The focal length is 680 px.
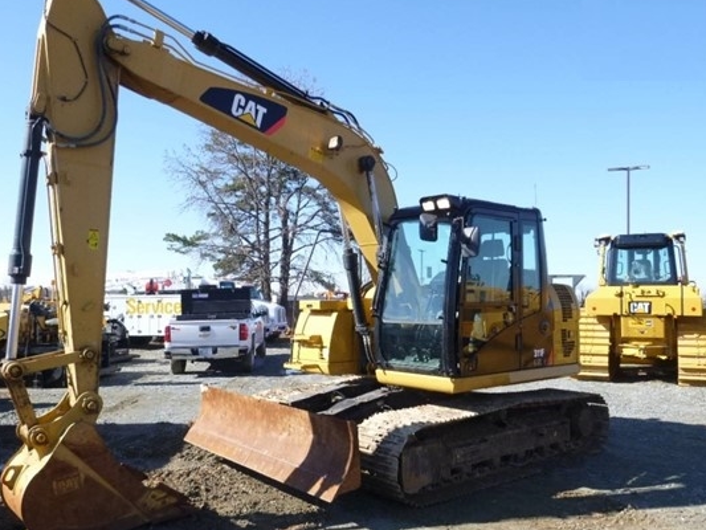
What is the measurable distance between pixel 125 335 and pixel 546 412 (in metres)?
13.4

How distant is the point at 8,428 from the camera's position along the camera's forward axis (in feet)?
29.7

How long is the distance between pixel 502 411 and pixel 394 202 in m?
2.45

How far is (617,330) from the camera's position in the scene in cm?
1444

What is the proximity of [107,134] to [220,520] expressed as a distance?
3208mm

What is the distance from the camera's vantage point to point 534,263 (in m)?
7.23

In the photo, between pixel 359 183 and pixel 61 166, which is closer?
pixel 61 166

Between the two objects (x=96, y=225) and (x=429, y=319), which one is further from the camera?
(x=429, y=319)

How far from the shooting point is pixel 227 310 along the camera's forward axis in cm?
1697

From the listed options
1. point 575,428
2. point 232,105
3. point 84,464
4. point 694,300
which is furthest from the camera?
point 694,300

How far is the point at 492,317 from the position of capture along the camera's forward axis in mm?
6577

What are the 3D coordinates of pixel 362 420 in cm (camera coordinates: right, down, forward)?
(9, 156, 679)

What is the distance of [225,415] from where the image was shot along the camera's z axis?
272 inches

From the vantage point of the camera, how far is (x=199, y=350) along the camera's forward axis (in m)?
15.1

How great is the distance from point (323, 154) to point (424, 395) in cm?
282

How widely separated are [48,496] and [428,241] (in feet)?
12.5

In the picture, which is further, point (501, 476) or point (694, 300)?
point (694, 300)

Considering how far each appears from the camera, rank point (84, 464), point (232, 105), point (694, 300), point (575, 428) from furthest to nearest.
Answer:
point (694, 300), point (575, 428), point (232, 105), point (84, 464)

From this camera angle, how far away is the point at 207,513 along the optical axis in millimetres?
5475

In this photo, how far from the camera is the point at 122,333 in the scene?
17896 millimetres

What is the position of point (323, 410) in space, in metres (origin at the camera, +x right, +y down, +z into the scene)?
(-0.31, 1.55, 7.22)

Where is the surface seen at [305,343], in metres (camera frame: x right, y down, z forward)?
(-0.52, 0.86, 7.34)

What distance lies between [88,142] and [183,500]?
293cm
